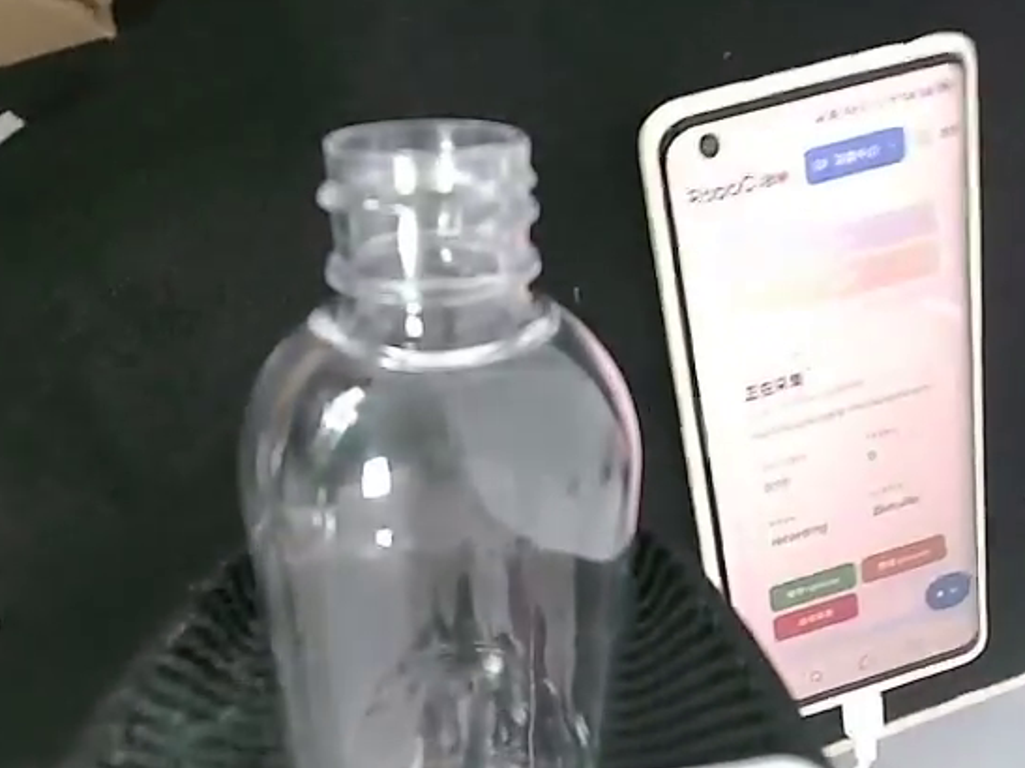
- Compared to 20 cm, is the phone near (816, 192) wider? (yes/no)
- no
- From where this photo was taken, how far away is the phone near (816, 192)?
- 185 mm
